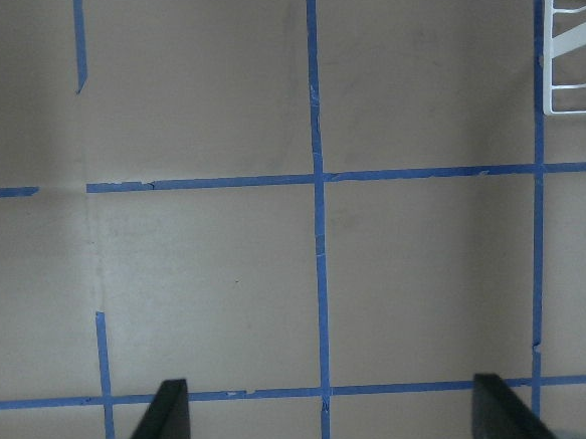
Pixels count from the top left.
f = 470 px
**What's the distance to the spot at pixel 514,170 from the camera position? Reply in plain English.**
The depth at the spot at pixel 514,170 is 19.8 in.

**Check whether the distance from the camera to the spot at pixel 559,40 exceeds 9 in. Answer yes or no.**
yes

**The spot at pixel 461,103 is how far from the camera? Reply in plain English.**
Relative to the camera, the spot at pixel 461,103 sits at a depth of 19.5 in.

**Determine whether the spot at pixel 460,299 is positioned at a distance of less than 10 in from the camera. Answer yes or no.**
no

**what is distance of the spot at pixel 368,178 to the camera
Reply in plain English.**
The spot at pixel 368,178 lies at roughly 19.8 in from the camera.

